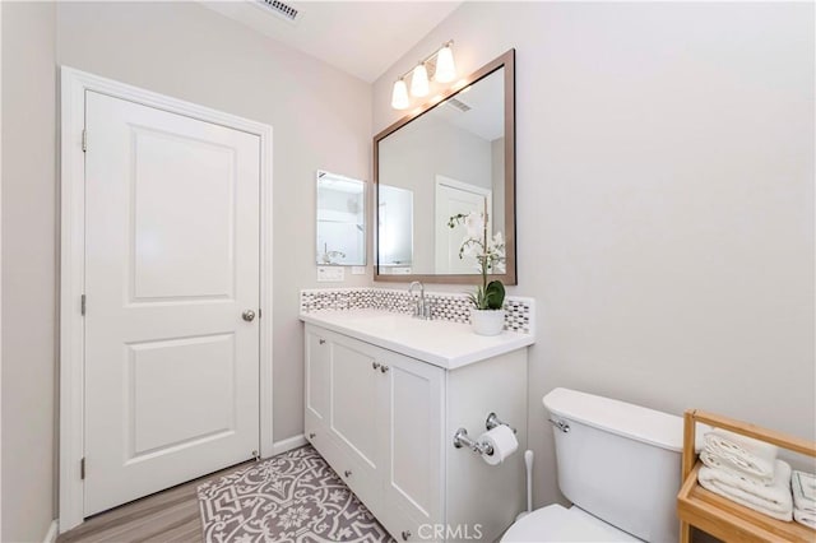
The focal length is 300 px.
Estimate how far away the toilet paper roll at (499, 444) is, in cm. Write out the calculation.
Endpoints: (498, 424), (498, 464)
True span ≈ 12.6 cm
Apparent span = 464 - 424 = 40 px
Distance from the camera = focal length * true span / apparent span = 300 * 12.6 / 40 = 94.5 cm
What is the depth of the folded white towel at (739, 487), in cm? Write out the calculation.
Endpoints: (698, 480), (791, 475)
True span ≈ 20.9 cm
Apparent span = sqrt((791 - 698)^2 + (480 - 475)^2) = 93 px
Distance from the camera = focal length * true span / apparent span = 300 * 20.9 / 93 = 67.4 cm
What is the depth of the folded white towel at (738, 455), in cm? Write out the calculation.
Endpoints: (701, 443), (776, 464)
True span ≈ 18.4 cm
Apparent span = sqrt((776 - 701)^2 + (464 - 443)^2) = 78 px
Distance from the camera = focal length * true span / apparent span = 300 * 18.4 / 78 = 70.8 cm
